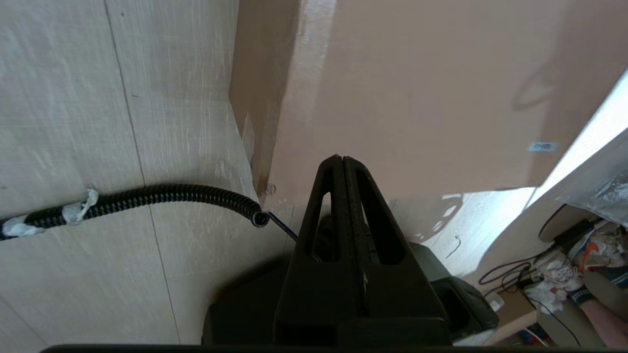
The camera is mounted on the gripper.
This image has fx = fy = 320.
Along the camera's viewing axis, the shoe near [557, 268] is 108.4 cm out.
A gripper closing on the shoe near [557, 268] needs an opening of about 10.0 cm.
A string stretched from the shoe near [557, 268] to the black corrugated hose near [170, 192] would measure 126.4 cm.
